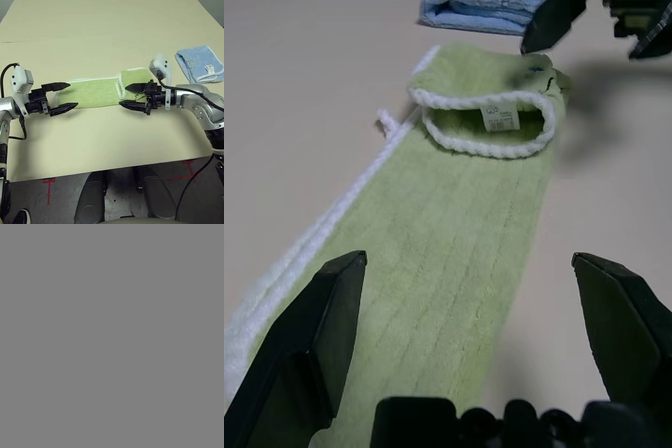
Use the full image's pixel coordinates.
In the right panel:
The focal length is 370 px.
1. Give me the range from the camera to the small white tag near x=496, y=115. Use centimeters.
28
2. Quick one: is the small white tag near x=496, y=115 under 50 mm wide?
yes
